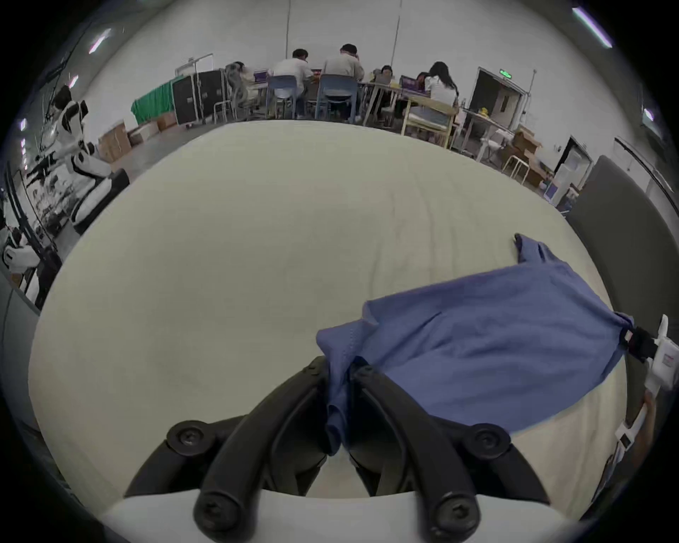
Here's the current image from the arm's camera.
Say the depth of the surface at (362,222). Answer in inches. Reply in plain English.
The z-distance from the camera to the surface at (362,222) is 11.9 in.
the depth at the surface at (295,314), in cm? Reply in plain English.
The distance from the camera to the surface at (295,314) is 20.5 cm.
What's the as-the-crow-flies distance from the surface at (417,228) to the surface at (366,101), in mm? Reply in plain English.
The straight-line distance between the surface at (417,228) and the surface at (366,101) is 3103 mm.
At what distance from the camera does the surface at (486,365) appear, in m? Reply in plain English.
The distance from the camera to the surface at (486,365) is 0.160 m.
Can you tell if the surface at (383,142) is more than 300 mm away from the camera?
yes
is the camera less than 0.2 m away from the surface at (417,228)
no
